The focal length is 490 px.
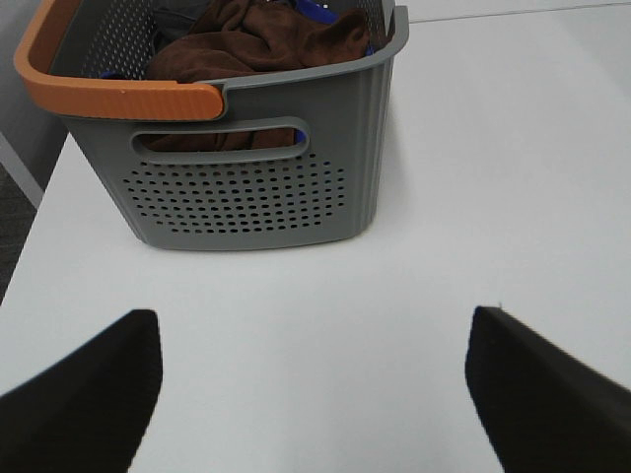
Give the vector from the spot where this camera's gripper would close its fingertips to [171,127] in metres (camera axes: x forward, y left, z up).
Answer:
(0.201, 0.094, 0.089)

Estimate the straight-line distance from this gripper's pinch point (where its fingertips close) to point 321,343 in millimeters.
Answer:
274

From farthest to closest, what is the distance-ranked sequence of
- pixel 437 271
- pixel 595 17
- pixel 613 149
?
1. pixel 595 17
2. pixel 613 149
3. pixel 437 271

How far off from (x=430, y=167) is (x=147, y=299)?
0.991 ft

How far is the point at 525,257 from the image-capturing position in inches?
16.77

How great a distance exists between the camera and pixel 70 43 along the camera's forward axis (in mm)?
399

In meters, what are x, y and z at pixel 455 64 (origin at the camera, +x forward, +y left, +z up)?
(0.617, -0.179, 0.190)

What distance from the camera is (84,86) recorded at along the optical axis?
0.302m

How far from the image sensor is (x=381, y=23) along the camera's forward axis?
0.430 metres

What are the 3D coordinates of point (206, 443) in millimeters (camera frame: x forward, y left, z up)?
(343, 75, -160)

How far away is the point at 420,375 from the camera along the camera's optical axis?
365mm

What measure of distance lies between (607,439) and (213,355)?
346 mm

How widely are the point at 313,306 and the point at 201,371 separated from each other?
0.101 metres

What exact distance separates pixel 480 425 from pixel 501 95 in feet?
1.257

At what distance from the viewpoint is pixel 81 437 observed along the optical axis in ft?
0.267

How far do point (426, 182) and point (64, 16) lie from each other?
352mm

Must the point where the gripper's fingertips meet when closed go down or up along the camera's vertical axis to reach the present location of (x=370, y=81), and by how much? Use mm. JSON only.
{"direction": "up", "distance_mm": 119}

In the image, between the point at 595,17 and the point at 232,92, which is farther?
the point at 595,17

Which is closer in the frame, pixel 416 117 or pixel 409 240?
pixel 409 240

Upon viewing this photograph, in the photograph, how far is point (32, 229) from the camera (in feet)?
1.568

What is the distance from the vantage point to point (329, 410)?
0.353 meters

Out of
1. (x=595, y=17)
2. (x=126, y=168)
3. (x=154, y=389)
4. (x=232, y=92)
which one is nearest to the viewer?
(x=154, y=389)

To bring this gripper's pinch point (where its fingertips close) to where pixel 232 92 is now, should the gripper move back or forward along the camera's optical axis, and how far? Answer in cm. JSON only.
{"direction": "forward", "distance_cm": 17.9}

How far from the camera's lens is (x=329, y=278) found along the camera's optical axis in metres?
0.424

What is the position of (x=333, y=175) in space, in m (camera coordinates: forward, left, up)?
(0.374, -0.015, 0.030)

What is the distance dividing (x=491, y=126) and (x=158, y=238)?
0.369 m
